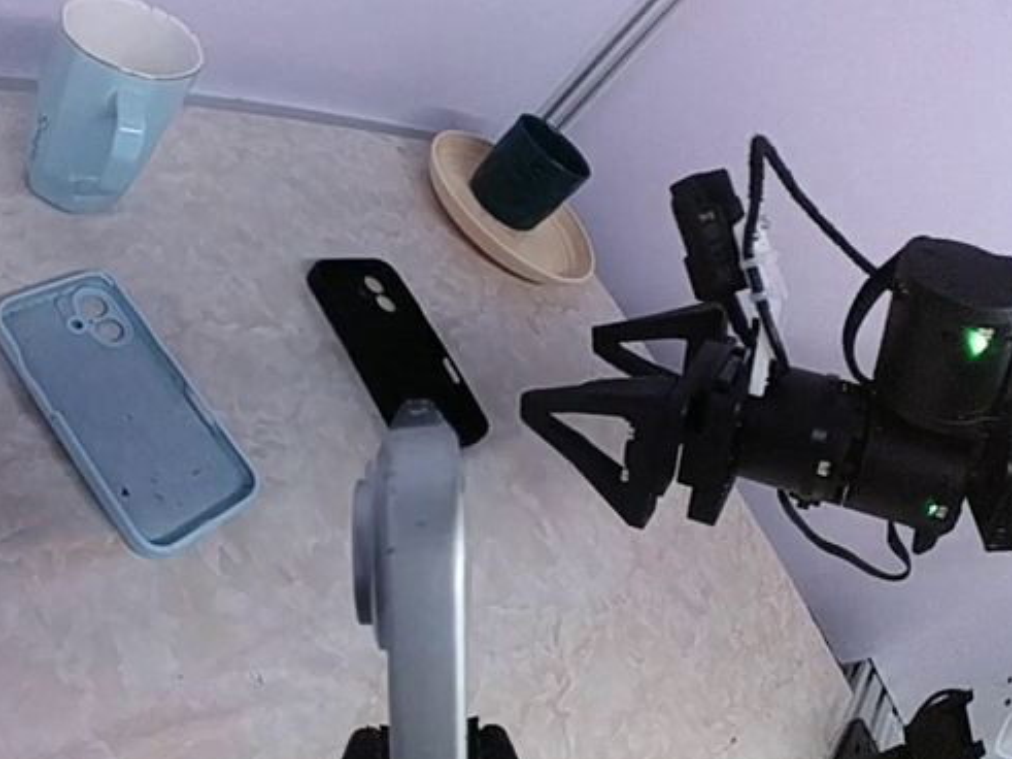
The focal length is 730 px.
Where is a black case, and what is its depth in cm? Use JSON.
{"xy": [402, 361], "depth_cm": 48.1}
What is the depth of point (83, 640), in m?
0.27
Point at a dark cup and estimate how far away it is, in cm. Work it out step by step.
Pixel: (534, 168)
Opposite edges: (495, 146), (560, 206)
Size in pixels = √((560 − 495)² + (206 − 146)²) = 88 px
Physical size ≈ 8.4 cm
Depth = focal length × physical size / size in pixels = 730 × 8.4 / 88 = 69.7 cm
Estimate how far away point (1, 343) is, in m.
0.31
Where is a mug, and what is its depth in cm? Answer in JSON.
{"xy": [106, 69], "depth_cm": 30.5}
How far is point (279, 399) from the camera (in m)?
0.40
